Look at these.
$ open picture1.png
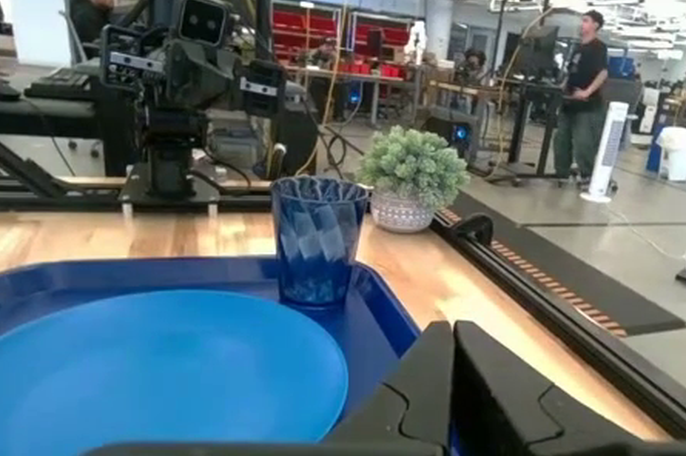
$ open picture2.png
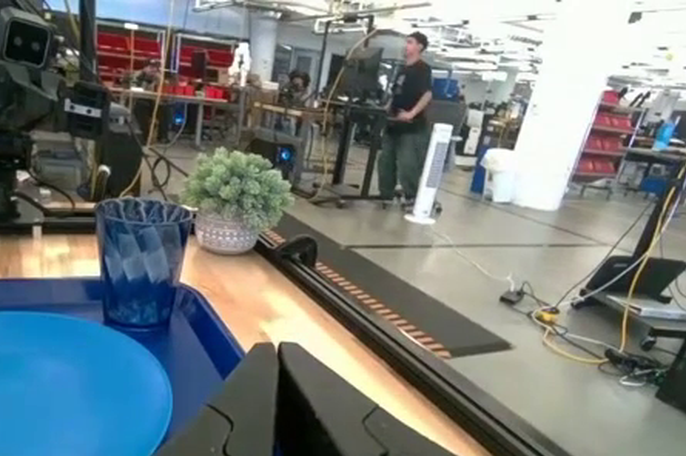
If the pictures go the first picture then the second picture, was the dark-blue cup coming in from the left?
No.

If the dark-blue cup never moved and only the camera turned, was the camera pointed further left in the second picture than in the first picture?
No.

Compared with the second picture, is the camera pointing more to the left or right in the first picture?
Left.

